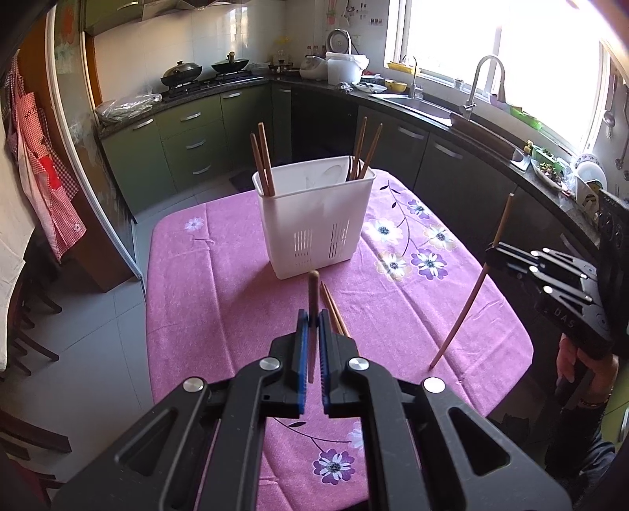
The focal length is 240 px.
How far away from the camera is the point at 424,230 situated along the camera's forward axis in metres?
0.452

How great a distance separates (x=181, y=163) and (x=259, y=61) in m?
1.245

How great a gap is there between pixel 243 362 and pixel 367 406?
0.851 feet

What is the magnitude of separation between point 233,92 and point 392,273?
5.444 feet

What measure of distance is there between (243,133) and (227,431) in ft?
6.330

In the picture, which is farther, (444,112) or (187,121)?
(187,121)

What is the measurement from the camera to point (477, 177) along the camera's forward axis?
2.315ft

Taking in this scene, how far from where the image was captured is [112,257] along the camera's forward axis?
1.000 m

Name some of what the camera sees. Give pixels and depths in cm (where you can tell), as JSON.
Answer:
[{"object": "sink", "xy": [417, 104], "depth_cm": 109.5}, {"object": "stove", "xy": [208, 81], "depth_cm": 135.9}, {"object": "pink flowered tablecloth", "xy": [205, 291], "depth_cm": 34.9}, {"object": "wooden chopstick", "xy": [313, 291]}, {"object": "white slotted utensil holder", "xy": [315, 220], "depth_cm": 29.4}]

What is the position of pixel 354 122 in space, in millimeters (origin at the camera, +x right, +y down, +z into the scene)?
(216, -692, 1081)

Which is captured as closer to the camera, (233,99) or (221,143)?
(233,99)

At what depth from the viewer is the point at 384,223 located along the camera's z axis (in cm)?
45.9

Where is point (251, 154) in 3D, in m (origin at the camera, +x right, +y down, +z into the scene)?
(-0.489, -0.848, 1.810)

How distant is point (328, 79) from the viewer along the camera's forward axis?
1175mm

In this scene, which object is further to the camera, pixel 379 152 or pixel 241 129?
pixel 241 129

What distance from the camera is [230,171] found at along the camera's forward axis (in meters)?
1.797

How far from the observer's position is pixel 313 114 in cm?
128.8

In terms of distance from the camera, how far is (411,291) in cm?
35.8
